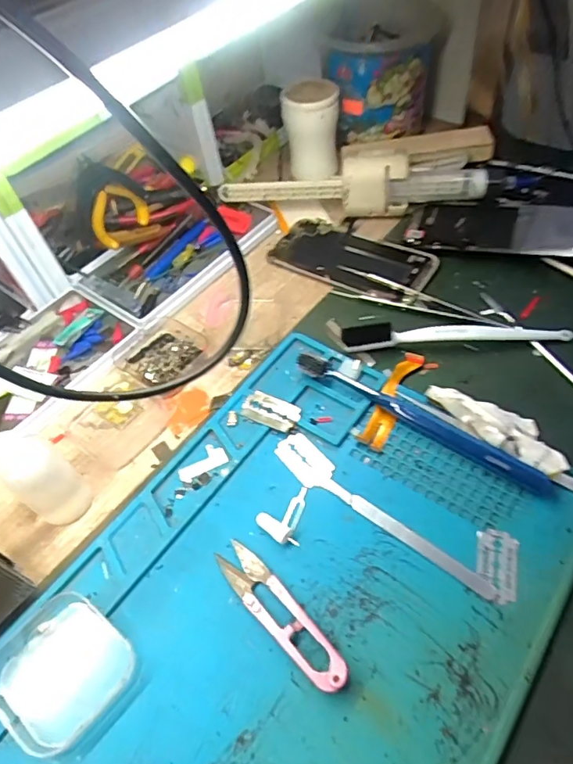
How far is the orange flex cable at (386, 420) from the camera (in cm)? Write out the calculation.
Opposite edges: (416, 354), (367, 447)
True size across the view ≈ 7.5 cm
Size in pixels = √((416 - 367)² + (447 - 354)²) = 105 px
Focal length ≈ 520 px
Distance from the camera = focal length × true size / size in pixels = 520 × 7.5 / 105 = 37.1 cm
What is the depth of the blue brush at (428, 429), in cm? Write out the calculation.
Opposite edges: (298, 355), (554, 489)
True size across the view ≈ 19.5 cm
Size in pixels = √((554 - 298)² + (489 - 355)²) = 289 px
Distance from the camera = focal length × true size / size in pixels = 520 × 19.5 / 289 = 35.1 cm
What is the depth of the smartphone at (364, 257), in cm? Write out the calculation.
Opposite edges: (277, 243), (428, 284)
True size across the view ≈ 14.0 cm
Size in pixels = √((428 - 277)² + (284 - 243)²) = 156 px
Distance from the camera = focal length × true size / size in pixels = 520 × 14.0 / 156 = 46.7 cm
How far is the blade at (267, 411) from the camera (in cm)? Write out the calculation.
Opposite edges: (244, 399), (298, 422)
True size across the view ≈ 4.2 cm
Size in pixels = √((298 - 244)² + (422 - 399)²) = 59 px
Distance from the camera = focal length × true size / size in pixels = 520 × 4.2 / 59 = 37.0 cm
